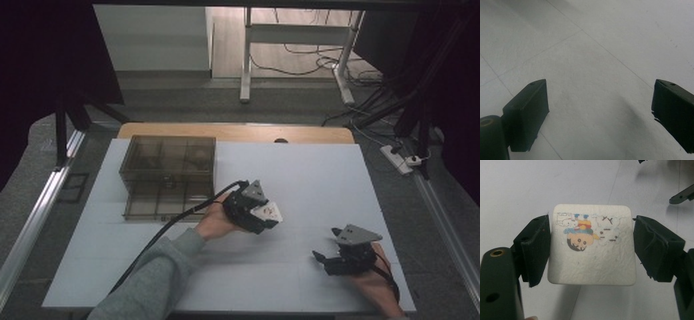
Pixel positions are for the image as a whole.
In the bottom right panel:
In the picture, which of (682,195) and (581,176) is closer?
(682,195)

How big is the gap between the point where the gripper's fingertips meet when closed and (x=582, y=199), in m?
0.104

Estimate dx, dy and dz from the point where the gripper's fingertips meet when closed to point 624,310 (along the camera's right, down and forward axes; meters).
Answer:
(0.034, 0.072, 0.030)

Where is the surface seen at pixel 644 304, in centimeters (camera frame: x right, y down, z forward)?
(5.6, 6.3, 14.1)

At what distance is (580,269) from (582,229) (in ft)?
0.081

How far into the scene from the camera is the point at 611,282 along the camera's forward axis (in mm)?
85

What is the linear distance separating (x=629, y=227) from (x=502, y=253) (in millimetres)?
75

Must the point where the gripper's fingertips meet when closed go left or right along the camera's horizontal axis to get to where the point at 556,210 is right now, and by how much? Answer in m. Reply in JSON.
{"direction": "left", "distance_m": 0.022}

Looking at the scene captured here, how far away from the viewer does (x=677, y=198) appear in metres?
0.178

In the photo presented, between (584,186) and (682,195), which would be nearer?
(682,195)

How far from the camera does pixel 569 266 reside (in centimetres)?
8.6

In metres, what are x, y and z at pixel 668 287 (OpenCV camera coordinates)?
(0.083, 0.049, 0.150)

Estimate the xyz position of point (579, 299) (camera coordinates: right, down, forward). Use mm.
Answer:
(-8, 58, 140)

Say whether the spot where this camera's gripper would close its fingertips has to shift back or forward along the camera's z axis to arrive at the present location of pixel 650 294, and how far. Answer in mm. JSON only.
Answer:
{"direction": "forward", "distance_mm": 38}

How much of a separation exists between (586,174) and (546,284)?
16.9 centimetres

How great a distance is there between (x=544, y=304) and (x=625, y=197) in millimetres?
167

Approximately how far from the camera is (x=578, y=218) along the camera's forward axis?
9.5 cm

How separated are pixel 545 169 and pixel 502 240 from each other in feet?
0.417

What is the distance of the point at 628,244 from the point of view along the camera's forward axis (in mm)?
92

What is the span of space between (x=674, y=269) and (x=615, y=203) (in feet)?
0.459

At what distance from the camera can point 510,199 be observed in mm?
190

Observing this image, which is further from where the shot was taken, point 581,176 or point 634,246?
point 581,176

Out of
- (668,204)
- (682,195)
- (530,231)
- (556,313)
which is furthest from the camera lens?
(668,204)

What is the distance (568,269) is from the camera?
85mm

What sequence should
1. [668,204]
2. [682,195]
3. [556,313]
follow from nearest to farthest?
[556,313]
[682,195]
[668,204]

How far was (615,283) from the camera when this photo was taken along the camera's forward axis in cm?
8.5

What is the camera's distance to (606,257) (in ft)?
0.291
